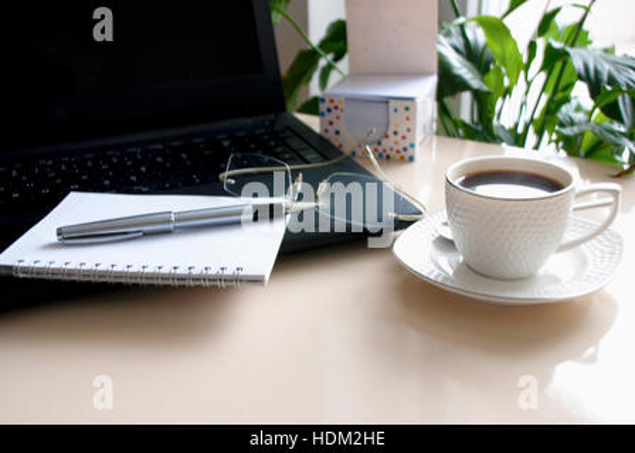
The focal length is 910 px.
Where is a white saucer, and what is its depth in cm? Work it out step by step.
Pixel: (510, 293)
Edge pixels: (397, 259), (613, 273)
Span in the image = sqrt((613 - 397)**2 + (273 - 259)**2) = 216 px
Physical span ~ 13.1 cm
Distance = focal length * physical span / span in the image = 910 * 13.1 / 216 = 55.2 cm
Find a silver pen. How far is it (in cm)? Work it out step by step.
Pixel: (167, 222)
Edge pixels: (57, 237), (289, 208)
Span in the image = sqrt((289 - 57)**2 + (237 - 208)**2) = 234 px
Physical span ~ 14.5 cm
Distance = focal length * physical span / span in the image = 910 * 14.5 / 234 = 56.4 cm
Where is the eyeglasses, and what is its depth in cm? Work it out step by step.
Pixel: (326, 193)
Edge pixels: (223, 173), (425, 210)
Span in the image = sqrt((425 - 223)**2 + (210 - 173)**2) = 205 px
Physical span ~ 14.2 cm
Distance = focal length * physical span / span in the image = 910 * 14.2 / 205 = 63.0 cm
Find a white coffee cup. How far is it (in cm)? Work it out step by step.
Pixel: (518, 218)
Edge pixels: (450, 225), (618, 207)
Span in the image = sqrt((618 - 450)**2 + (225 - 207)**2) = 169 px
Physical span ~ 9.8 cm
Distance = focal length * physical span / span in the image = 910 * 9.8 / 169 = 52.8 cm
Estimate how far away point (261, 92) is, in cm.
75.0
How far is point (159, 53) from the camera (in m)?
0.722
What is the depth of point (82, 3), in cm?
69.4
